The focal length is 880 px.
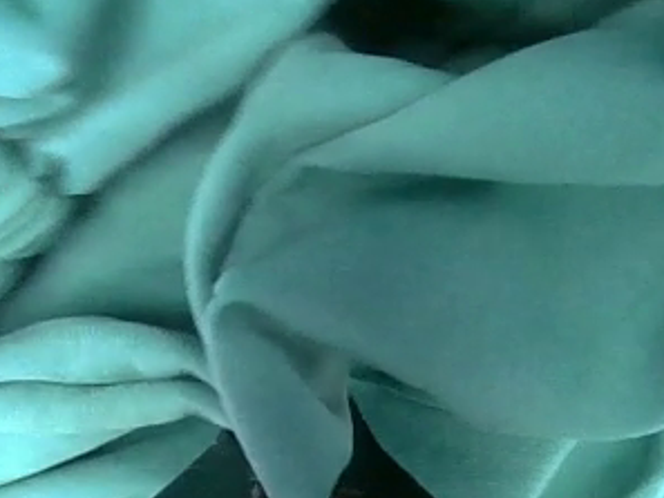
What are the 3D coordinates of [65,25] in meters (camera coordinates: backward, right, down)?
(-0.133, -0.039, -0.033)

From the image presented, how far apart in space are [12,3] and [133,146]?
27 millimetres

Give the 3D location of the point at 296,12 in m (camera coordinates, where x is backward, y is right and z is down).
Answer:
(-0.132, -0.005, -0.034)

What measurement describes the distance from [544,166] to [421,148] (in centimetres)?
1.6

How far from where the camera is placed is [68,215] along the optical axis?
153 mm

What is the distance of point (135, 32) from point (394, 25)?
4.0 cm

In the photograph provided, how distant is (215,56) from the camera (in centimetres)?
13.5

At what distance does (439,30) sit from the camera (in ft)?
0.468

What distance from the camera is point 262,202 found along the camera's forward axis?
126 mm

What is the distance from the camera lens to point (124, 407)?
0.148 metres

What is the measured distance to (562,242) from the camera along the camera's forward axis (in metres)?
0.124

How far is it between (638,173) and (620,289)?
0.70 inches

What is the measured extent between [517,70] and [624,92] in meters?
0.013

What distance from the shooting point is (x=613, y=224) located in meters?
0.123

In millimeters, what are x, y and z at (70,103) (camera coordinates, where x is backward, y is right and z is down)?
(-138, -41, -22)

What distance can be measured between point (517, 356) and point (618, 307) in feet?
0.051

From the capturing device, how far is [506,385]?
0.401ft

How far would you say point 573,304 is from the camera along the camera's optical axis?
123mm
